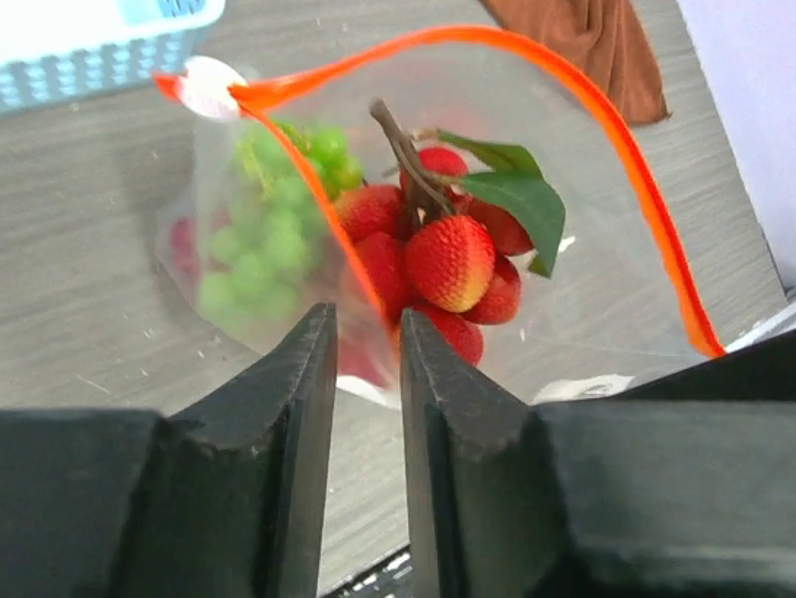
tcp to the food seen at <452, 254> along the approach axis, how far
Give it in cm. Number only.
6.0

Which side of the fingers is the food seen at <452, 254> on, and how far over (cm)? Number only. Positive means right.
3.3

